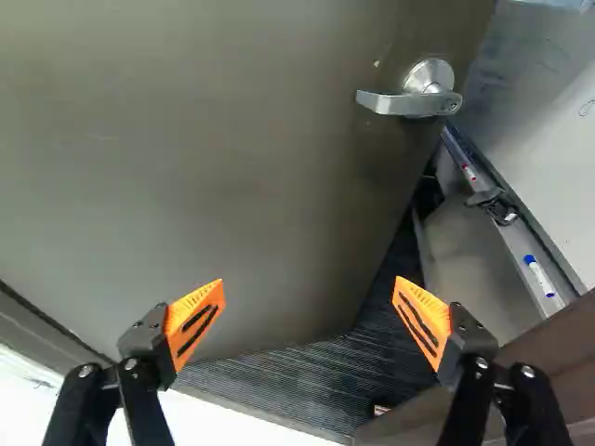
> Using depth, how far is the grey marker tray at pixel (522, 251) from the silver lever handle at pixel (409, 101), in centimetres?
57.1
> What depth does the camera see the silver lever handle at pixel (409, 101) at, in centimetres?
27.4
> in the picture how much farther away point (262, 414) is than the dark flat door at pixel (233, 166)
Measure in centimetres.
48.2
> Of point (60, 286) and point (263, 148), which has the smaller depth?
point (263, 148)
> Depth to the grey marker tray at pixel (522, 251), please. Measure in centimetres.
57.3
